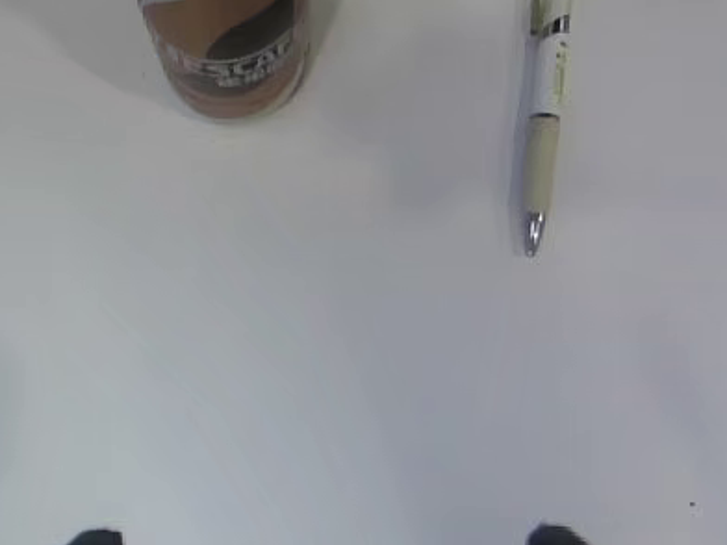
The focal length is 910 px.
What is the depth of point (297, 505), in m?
0.35
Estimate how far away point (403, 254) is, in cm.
36.0
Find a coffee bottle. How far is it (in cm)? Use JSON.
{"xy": [223, 2], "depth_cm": 27.2}
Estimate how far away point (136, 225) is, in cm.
36.1
